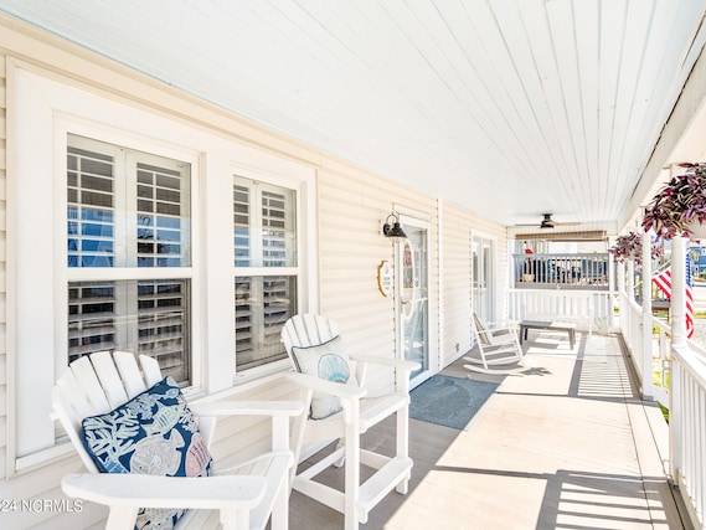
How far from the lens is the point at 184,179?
2.20 metres

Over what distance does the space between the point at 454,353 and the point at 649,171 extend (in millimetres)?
3560

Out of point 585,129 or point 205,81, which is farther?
point 585,129

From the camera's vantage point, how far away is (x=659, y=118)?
2347 mm

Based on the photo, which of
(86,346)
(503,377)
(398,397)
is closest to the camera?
(86,346)

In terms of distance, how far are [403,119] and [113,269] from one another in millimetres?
1797

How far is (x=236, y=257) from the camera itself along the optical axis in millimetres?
2485

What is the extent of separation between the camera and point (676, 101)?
206cm

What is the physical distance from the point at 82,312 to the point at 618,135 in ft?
11.2

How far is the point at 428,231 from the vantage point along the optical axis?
16.2 feet

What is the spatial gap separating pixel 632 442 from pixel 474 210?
13.6 ft

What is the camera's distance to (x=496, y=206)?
594cm

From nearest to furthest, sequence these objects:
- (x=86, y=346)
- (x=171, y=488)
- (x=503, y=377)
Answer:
(x=171, y=488) < (x=86, y=346) < (x=503, y=377)

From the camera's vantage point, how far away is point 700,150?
2122 millimetres

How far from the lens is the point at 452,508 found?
2266 millimetres

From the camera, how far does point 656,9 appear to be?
1.32 meters

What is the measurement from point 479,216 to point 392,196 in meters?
3.52

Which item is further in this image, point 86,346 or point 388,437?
point 388,437

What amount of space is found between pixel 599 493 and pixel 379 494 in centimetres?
144

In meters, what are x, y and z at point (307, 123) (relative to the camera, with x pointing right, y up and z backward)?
(-0.30, 0.93, -2.52)

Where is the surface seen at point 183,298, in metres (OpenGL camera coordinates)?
(-0.95, -0.19, -2.18)

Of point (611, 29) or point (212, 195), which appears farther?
point (212, 195)

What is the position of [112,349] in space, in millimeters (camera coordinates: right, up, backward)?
(-1149, -404, -1880)
